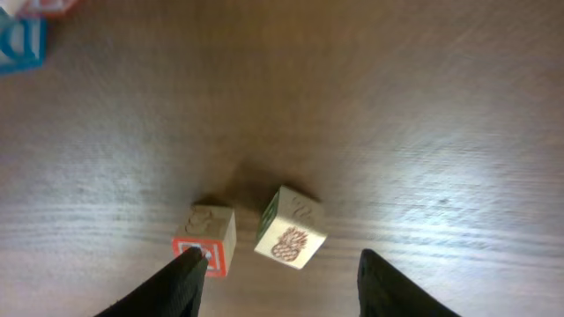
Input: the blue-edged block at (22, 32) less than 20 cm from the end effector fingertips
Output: yes
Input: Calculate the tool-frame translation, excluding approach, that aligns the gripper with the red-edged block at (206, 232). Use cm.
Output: Aligning the claw with the red-edged block at (206, 232) in the end effector's frame takes 4.2 cm left and 3.7 cm down.
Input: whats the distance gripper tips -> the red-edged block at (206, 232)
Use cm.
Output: The gap is 8.2 cm.
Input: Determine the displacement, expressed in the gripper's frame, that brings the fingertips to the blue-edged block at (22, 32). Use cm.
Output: Move the gripper 11.6 cm left, 6.9 cm up and 6.7 cm forward.
